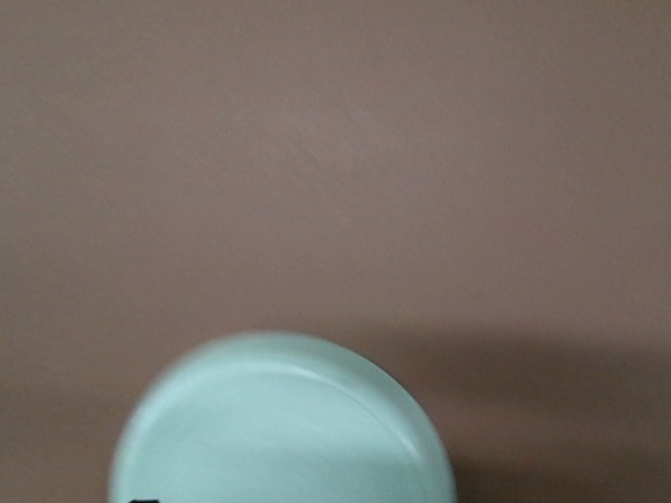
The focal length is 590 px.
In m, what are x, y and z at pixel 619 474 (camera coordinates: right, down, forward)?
(0.142, 0.112, 0.280)

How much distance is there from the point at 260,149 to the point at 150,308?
0.333 ft

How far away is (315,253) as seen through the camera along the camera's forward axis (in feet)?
0.988

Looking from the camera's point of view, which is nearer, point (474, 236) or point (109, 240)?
point (474, 236)

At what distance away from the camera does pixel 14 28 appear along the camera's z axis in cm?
32.2

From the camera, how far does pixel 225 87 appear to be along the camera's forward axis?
0.305 metres

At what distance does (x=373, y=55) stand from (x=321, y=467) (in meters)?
0.203

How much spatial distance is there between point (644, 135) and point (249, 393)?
0.227 metres

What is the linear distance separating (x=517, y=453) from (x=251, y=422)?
0.135 metres

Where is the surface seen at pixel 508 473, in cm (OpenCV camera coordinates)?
(8.8, 11.3, 28.9)

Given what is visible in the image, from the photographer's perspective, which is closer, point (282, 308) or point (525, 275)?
point (525, 275)

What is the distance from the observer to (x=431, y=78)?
288mm

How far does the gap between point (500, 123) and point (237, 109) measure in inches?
5.10

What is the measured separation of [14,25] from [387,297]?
0.237m

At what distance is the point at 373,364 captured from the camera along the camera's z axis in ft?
0.978

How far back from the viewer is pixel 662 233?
0.273m

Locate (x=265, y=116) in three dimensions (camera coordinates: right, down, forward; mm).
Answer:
(-34, -66, 303)

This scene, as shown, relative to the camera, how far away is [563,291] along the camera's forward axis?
28.1 cm

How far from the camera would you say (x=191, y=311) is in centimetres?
31.3

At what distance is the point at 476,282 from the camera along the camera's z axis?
0.945 ft

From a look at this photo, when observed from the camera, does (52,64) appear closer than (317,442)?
No
